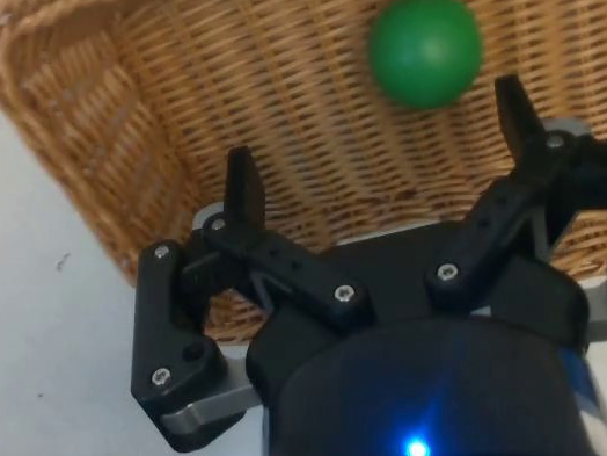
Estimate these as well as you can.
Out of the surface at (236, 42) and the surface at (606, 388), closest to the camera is the surface at (236, 42).
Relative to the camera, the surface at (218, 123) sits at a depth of 12.6 inches.
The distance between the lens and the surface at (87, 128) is 11.3 inches.
